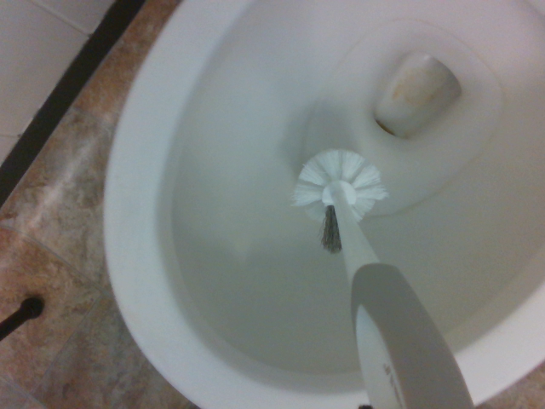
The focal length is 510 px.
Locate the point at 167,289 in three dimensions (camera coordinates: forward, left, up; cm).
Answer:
(36.6, 7.5, -6.3)

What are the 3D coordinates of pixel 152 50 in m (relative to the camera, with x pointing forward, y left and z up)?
(0.358, 0.084, 0.103)

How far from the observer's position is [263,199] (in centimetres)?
48.5

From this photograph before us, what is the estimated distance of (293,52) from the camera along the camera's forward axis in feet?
1.499

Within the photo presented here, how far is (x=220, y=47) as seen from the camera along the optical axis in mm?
368

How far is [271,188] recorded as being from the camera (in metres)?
0.492

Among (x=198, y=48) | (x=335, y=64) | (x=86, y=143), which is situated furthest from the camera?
(x=86, y=143)

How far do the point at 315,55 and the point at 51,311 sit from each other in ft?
1.820

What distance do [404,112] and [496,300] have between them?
0.288 m

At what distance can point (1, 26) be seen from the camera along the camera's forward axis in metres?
0.501

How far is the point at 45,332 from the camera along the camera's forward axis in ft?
2.534

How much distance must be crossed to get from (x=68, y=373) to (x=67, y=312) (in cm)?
9.1

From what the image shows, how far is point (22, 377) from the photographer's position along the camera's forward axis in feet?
2.560

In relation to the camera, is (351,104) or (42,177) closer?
(351,104)

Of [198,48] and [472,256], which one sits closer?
[198,48]

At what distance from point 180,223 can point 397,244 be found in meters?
0.199

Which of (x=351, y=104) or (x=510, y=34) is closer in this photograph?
(x=510, y=34)

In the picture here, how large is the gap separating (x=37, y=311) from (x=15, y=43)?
16.05 inches

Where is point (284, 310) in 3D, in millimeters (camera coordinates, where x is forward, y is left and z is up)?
(429, -9, -92)

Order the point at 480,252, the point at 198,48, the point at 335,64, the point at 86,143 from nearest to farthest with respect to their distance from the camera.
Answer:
the point at 198,48 < the point at 480,252 < the point at 335,64 < the point at 86,143

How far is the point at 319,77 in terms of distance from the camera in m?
0.503

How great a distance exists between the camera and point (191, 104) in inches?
14.69

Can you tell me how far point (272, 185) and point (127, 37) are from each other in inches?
14.58
